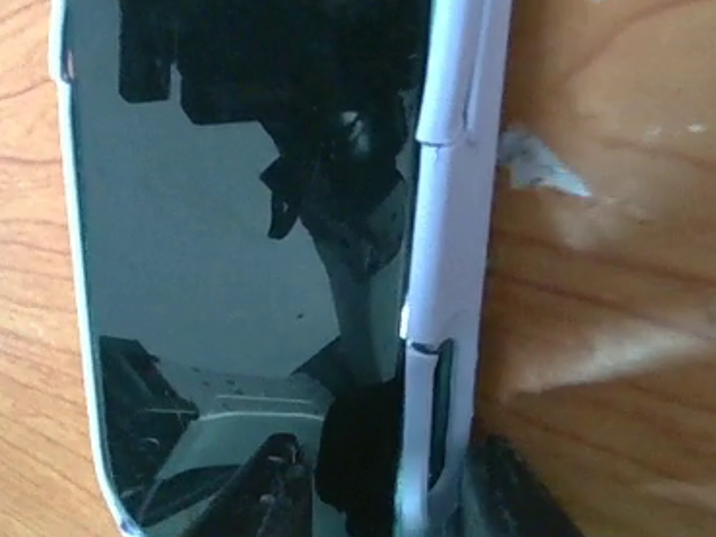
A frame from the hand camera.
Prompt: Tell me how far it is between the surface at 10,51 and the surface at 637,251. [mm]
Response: 131 mm.

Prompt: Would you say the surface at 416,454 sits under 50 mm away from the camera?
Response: No.

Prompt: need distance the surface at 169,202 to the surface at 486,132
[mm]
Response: 46 mm.

